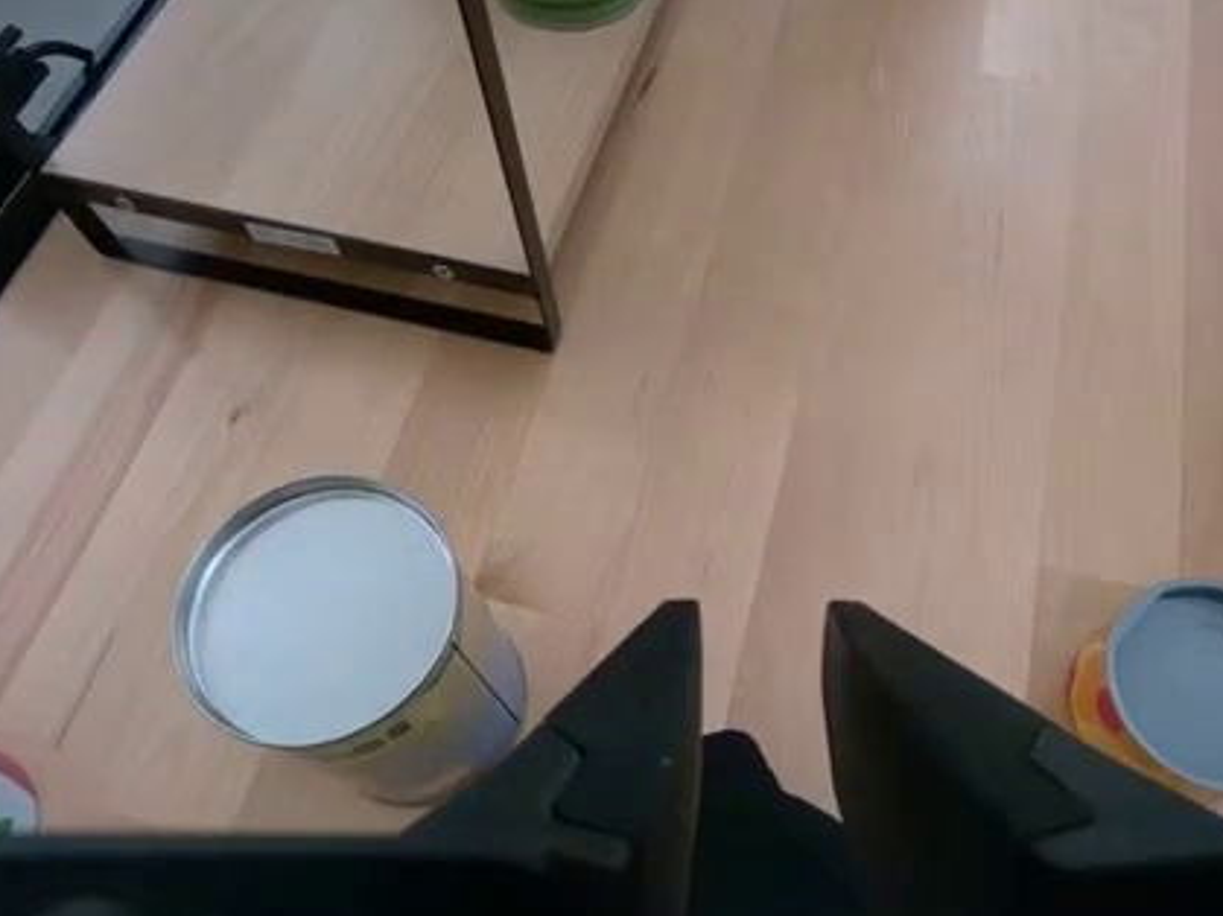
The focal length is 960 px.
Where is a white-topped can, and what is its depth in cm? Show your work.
Position in the image: (322, 616)
Edges: (224, 728), (463, 577)
Size in pixels = √((463 - 224)² + (728 - 577)²) = 283 px
Physical size ≈ 6.2 cm
Depth = focal length · physical size / size in pixels = 960 · 6.2 / 283 = 21.0 cm
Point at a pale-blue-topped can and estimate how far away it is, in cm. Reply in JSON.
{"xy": [1204, 684], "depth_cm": 28.1}
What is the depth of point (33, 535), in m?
0.339
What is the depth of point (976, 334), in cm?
36.9
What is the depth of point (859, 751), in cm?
9.3
